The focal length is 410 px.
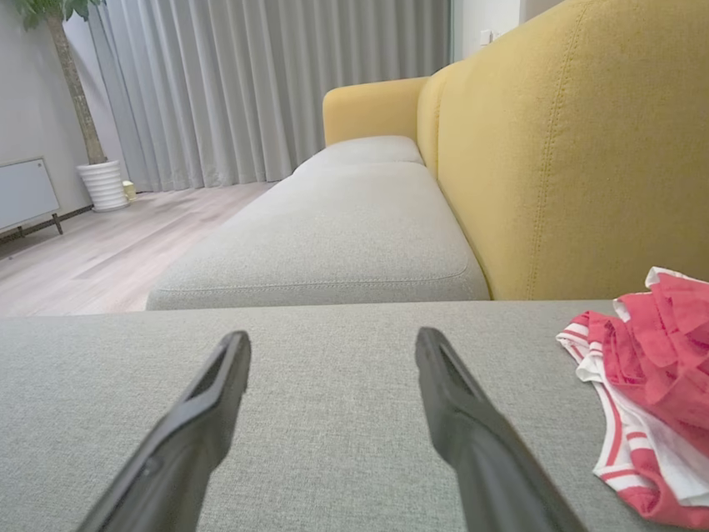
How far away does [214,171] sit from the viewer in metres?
3.882

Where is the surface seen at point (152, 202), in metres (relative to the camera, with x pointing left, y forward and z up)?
(1.740, 3.493, 0.549)

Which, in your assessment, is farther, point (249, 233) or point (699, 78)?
point (249, 233)

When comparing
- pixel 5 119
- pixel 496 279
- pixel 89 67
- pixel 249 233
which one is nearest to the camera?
pixel 496 279

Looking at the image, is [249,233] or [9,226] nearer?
[249,233]

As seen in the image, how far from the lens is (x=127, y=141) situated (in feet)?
12.435

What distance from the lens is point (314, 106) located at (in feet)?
11.953

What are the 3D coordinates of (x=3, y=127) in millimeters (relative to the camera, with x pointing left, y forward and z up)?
(2296, 2591, 913)

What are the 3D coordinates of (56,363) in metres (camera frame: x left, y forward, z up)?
(0.276, 0.353, -0.090)

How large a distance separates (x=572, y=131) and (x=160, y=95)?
3959mm

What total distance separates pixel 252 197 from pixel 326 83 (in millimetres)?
1188

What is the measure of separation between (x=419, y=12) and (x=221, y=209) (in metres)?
2.156

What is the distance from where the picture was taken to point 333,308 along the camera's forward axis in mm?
447

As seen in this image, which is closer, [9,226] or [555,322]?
[555,322]

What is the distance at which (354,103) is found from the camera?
2761mm

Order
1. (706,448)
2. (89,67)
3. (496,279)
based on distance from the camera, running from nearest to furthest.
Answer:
1. (706,448)
2. (496,279)
3. (89,67)

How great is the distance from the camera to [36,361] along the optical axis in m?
0.365

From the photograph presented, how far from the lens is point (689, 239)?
48.8 cm

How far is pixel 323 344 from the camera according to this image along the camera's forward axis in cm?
35.1

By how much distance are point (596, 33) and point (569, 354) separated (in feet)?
1.127

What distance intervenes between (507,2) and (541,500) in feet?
6.882

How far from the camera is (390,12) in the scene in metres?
3.386

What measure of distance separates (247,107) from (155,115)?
0.860m
